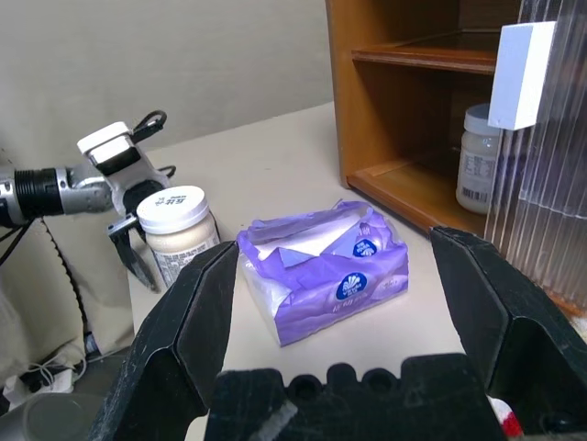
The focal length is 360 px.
[request] The spot at pixel 510,351 closer than 0.1 m to the lens?
(1) No (2) Yes
[reply] 2
[request] The spot at pixel 371,249 closer than 0.4 m to the lens?
(1) Yes (2) No
[reply] 1
[request] The spot at pixel 103,426 closer than 0.03 m to the lens?
(1) No (2) Yes
[reply] 1
[request] The spot at pixel 204,361 closer than 0.03 m to the lens?
(1) Yes (2) No
[reply] 2
[request] The spot at pixel 207,339 closer than 0.1 m to the lens?
(1) Yes (2) No
[reply] 1
